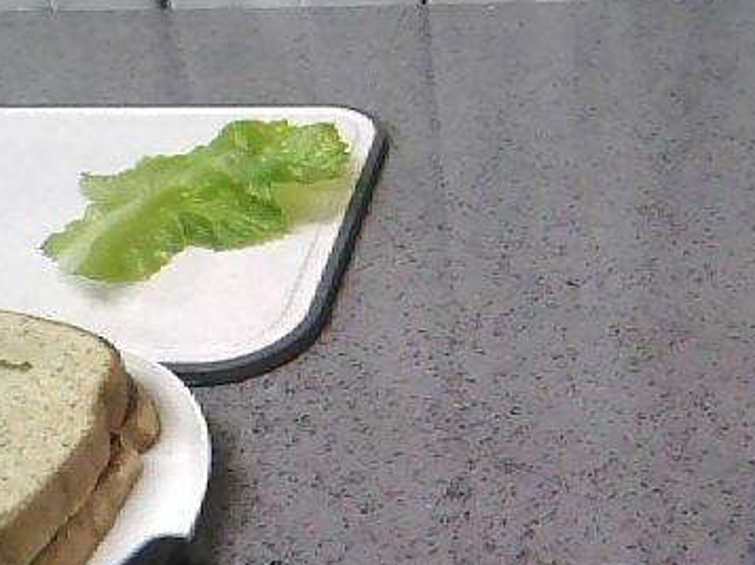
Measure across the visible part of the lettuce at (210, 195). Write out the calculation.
Physical size ≈ 15.0 cm
Edge pixels: (47, 253), (350, 146)
Apparent size = sqrt((350 - 47)^2 + (253 - 146)^2) = 321 px
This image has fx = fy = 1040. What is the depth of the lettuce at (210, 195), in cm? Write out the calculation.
Depth = focal length * physical size / apparent size = 1040 * 15.0 / 321 = 48.6 cm
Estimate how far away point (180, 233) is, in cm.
48.7
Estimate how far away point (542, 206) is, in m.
0.513
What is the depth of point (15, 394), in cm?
34.9
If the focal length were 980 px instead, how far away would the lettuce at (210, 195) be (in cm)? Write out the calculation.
Depth = focal length * physical size / apparent size = 980 * 15.0 / 321 = 45.8 cm
